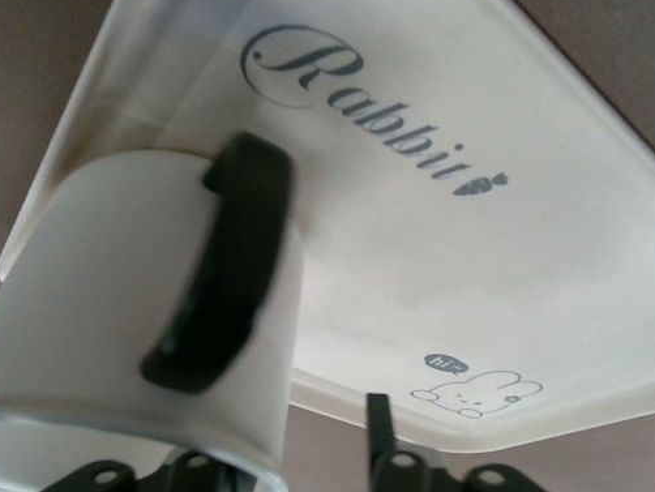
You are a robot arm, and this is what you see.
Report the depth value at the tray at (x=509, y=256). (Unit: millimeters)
Approximately 187 mm
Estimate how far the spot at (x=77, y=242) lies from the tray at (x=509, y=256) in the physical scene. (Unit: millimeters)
Approximately 143 mm
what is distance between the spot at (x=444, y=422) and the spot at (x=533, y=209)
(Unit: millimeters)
Approximately 207 mm
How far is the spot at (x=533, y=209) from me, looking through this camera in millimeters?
Approximately 166 mm
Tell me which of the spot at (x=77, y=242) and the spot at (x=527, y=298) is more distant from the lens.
The spot at (x=527, y=298)
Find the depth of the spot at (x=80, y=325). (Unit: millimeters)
Approximately 111 mm
